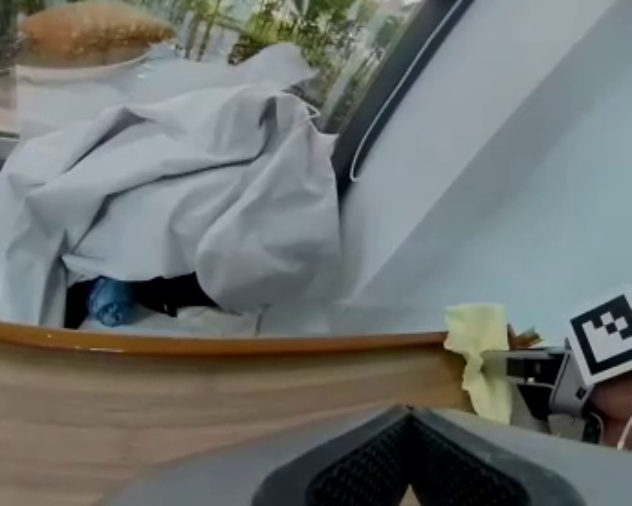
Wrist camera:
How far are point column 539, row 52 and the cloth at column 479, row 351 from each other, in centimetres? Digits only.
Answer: 36.6
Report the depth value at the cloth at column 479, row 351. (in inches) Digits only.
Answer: 10.7
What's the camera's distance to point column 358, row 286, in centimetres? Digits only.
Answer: 48.8
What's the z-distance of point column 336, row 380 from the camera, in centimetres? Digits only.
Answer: 21.6
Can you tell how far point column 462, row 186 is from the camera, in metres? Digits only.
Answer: 0.322
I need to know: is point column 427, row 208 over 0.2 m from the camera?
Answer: Yes.
